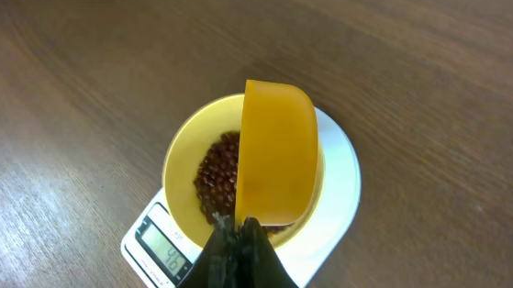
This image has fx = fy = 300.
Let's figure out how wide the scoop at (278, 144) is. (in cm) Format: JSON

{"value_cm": 3}

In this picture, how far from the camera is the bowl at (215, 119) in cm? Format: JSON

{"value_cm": 25}

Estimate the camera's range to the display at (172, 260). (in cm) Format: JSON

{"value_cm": 27}

